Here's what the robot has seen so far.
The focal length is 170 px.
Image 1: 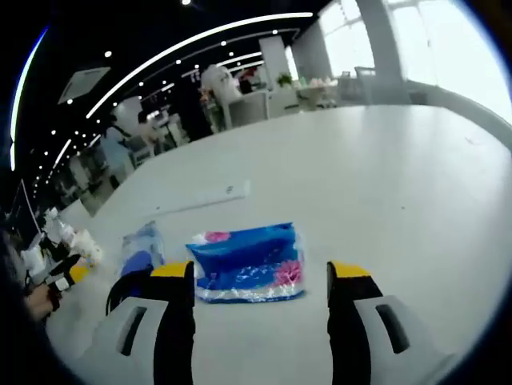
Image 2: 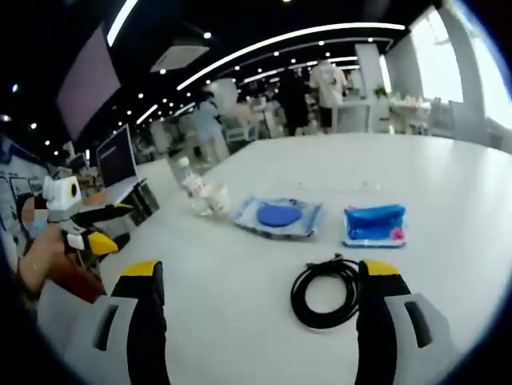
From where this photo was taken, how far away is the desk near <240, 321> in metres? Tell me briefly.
It's 0.19 m away.
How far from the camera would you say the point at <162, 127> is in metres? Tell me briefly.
I'd estimate 4.49 m.
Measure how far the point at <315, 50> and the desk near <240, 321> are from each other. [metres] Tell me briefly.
Roughly 6.21 m.
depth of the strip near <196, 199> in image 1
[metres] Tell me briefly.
0.35 m.
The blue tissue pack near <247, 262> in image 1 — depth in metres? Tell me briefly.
The depth is 0.18 m.
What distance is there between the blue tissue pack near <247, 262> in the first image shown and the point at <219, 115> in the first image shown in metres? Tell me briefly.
It comes to 2.55 m.
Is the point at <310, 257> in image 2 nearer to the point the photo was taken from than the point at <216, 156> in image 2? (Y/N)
Y
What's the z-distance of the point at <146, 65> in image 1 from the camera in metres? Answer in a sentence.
The camera is 2.54 m from the point at <146, 65> in image 1.
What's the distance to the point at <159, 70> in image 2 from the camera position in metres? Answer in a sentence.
The camera is 2.32 m from the point at <159, 70> in image 2.
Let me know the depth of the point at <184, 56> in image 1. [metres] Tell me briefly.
3.45 m from the camera.
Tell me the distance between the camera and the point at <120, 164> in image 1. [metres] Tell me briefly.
The depth is 2.09 m.
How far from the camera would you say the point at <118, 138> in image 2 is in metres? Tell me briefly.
0.52 m or so.
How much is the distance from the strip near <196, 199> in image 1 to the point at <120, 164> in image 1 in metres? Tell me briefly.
Just about 2.80 m.
